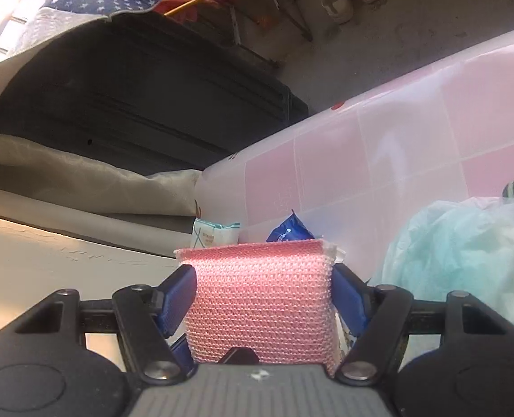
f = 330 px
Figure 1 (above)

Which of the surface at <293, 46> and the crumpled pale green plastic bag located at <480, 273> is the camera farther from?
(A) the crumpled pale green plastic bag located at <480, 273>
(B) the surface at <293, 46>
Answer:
(B)
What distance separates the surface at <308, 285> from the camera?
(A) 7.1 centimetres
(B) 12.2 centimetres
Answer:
(B)
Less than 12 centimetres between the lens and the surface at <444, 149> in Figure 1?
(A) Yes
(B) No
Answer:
(B)
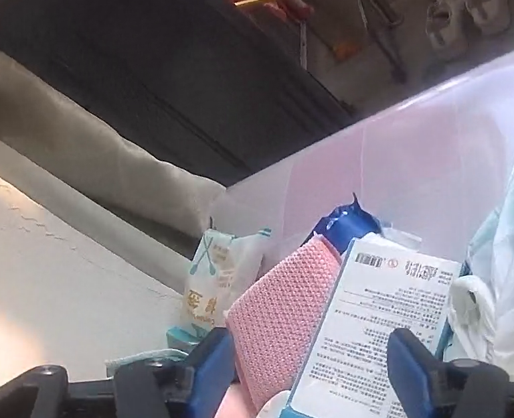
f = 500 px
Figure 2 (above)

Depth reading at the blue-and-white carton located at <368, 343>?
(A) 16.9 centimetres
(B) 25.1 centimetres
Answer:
(B)
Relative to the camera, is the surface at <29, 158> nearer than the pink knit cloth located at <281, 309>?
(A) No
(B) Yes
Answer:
(A)
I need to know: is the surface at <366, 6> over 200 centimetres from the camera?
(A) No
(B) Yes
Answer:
(A)
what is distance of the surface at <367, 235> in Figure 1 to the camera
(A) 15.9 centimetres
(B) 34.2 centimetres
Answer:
(B)
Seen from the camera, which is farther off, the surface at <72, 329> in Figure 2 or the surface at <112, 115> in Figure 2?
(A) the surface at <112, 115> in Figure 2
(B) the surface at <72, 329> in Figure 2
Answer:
(A)
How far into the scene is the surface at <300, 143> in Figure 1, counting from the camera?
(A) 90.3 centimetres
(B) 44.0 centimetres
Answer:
(B)
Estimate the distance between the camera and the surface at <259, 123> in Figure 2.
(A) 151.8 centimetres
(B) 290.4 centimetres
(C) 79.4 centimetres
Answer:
(C)
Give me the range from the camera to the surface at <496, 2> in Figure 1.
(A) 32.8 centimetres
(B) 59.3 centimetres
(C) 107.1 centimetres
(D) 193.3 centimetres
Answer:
(B)
